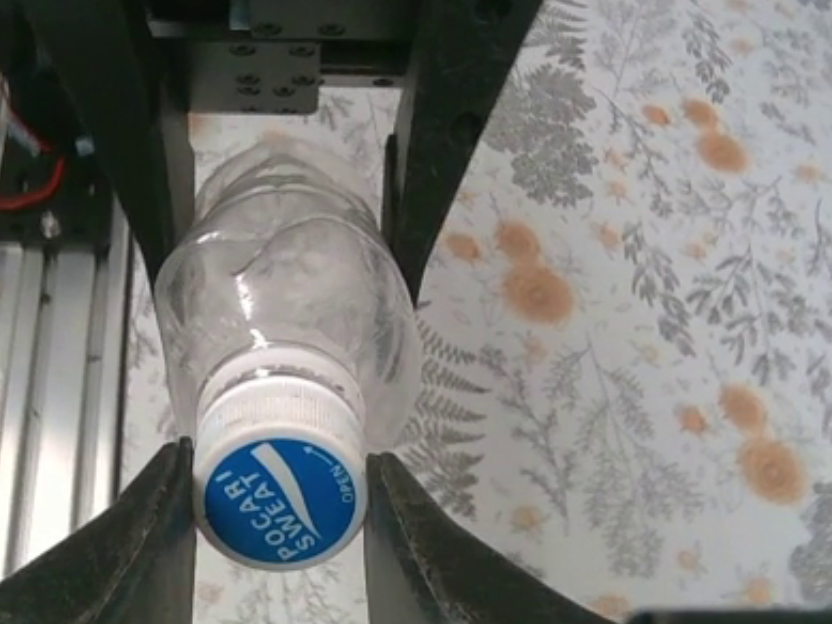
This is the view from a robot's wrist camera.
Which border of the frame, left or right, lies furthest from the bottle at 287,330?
right
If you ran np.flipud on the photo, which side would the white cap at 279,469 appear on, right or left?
left
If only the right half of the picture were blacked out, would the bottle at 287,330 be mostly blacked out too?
no
